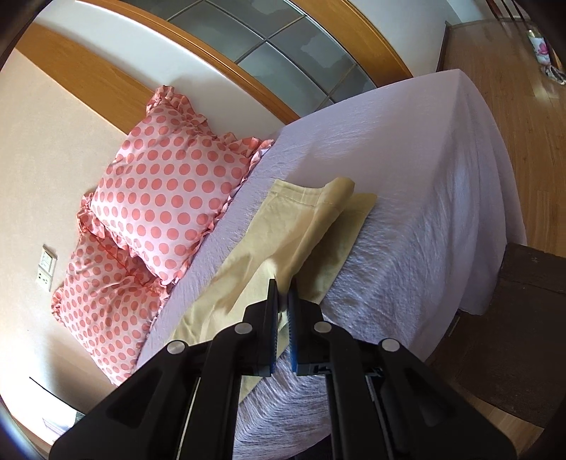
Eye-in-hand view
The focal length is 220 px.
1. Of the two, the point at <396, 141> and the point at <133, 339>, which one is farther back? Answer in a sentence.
Comparing the point at <396, 141> with the point at <133, 339>, the object at greater depth is the point at <133, 339>.
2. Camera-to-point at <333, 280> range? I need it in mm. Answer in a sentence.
The z-distance from the camera to the point at <333, 280> is 132 millimeters.
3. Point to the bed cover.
<407, 169>
